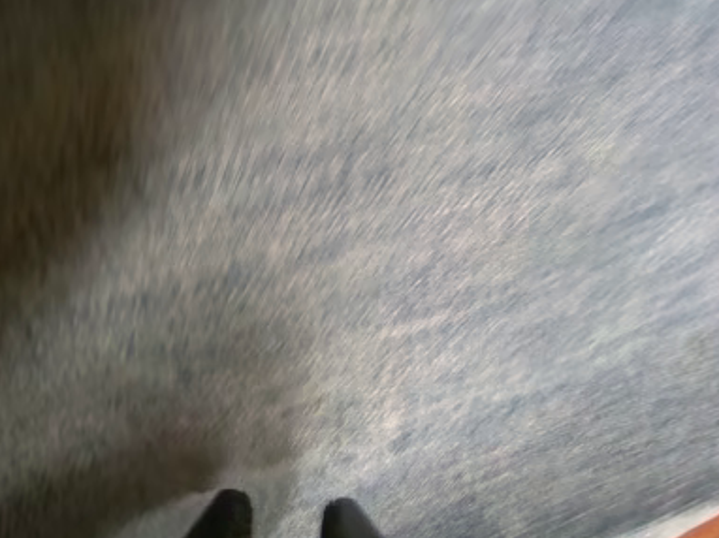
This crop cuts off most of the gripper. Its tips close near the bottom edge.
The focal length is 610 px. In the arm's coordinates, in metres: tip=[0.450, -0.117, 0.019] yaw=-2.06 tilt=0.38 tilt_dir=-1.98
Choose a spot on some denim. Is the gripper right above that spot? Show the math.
Denim: pixel (407, 237)
Where the gripper would land: (245, 447)
Gap right in the picture ≈ 0.031 m
Gap up in the picture ≈ 0.036 m
Picture right, in the arm's axes = (cos(yaw), sin(yaw)) = (cos(-2.06), sin(-2.06)) = (-0.470, -0.883)
Picture up, in the arm's axes = (-sin(yaw), cos(yaw)) = (0.883, -0.470)
Move = gap right × picture right + gap up × picture up = 0.031 × (-0.470, -0.883) + 0.036 × (0.883, -0.470) = (0.017, -0.044) m
Goal = tip + move = (0.450, -0.117) + (0.017, -0.044) = (0.467, -0.161) m
Length of the move = √(0.017² + (-0.044)²) = 0.047 m
Lined up (within 0.02 m)? 0.047 ≥ 0.02, so no
